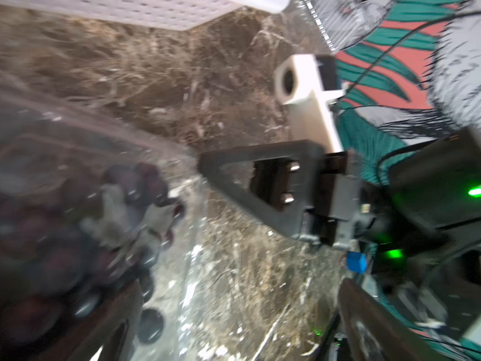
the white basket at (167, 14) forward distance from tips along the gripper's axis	13.5 centimeters
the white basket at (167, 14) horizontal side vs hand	left
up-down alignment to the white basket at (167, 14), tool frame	up by 12.2 centimeters
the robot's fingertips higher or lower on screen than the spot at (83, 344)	higher
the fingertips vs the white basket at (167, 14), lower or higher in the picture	lower
